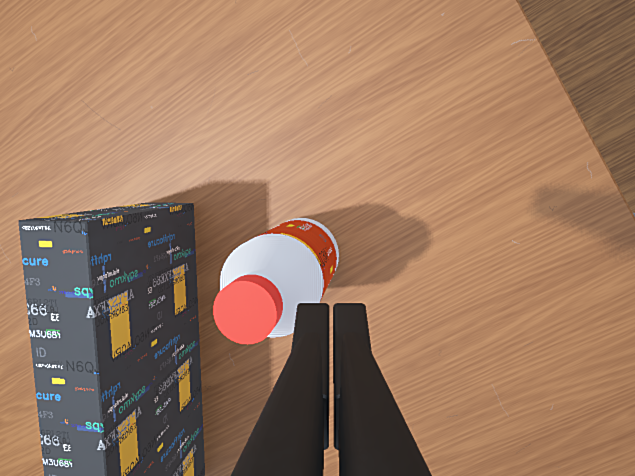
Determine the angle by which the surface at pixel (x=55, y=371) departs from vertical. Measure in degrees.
90
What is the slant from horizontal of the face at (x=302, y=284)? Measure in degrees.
61
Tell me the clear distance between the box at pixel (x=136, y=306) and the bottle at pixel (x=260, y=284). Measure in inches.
2.3
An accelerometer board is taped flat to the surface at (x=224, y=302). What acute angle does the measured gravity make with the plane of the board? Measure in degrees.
90
